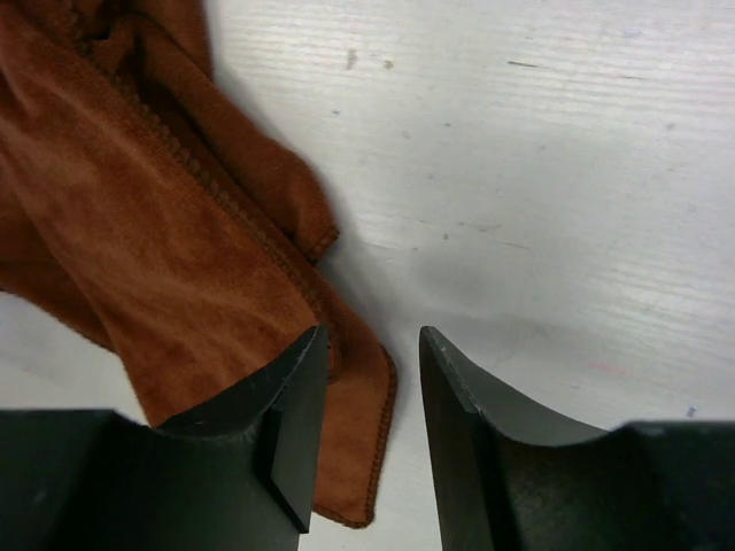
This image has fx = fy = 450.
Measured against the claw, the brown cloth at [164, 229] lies left.
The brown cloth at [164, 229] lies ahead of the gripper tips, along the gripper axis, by 52 millimeters.
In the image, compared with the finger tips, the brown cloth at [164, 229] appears higher.
